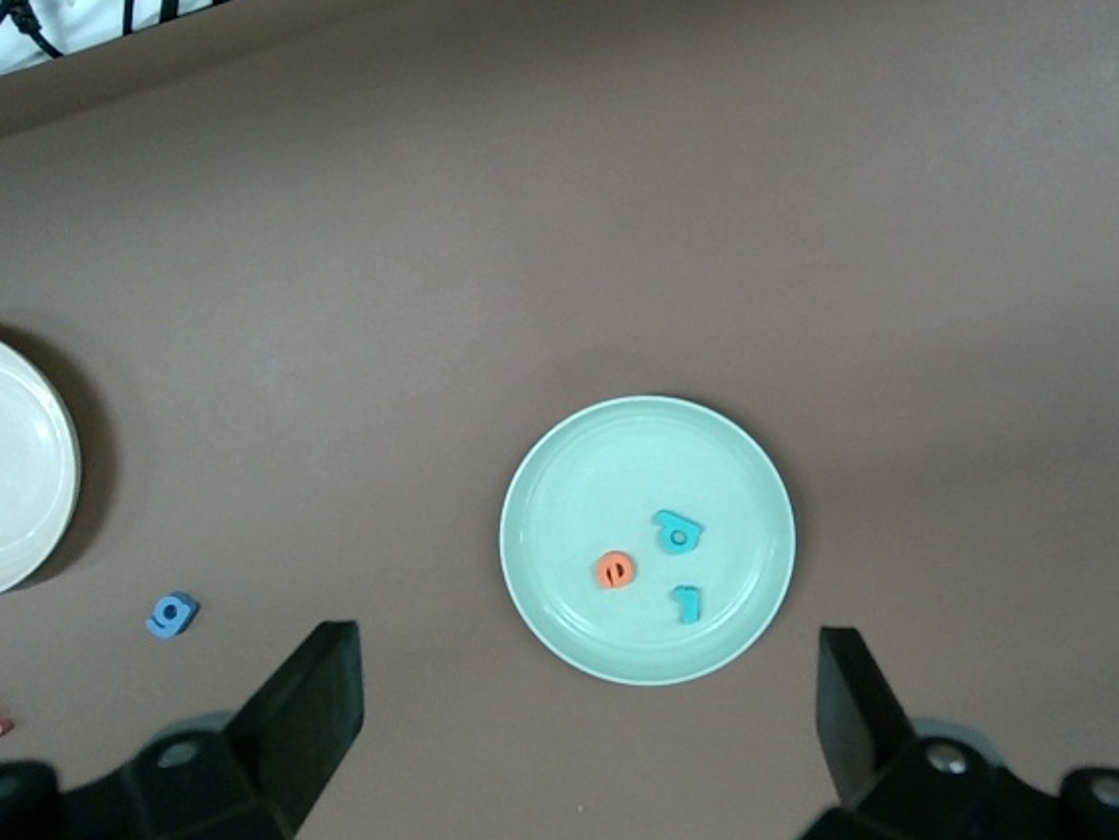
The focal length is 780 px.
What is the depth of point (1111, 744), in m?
0.540
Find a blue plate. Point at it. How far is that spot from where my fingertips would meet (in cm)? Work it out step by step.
Where the fingertips would meet: pixel (596, 643), depth ≈ 16.4 cm
Blue plate: pixel (653, 479), depth ≈ 54.0 cm
Ahead = object depth - fingertip depth = 54.0 - 16.4 = 37.6 cm
Right of the fingertips ≈ 1.5 cm
Down from the fingertips ≈ 2.2 cm
Distance = √(ahead² + right² + down²) = √(37.6² + 1.5² + 2.2²) = 37.7 cm
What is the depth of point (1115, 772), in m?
0.099
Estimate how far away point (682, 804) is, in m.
0.558
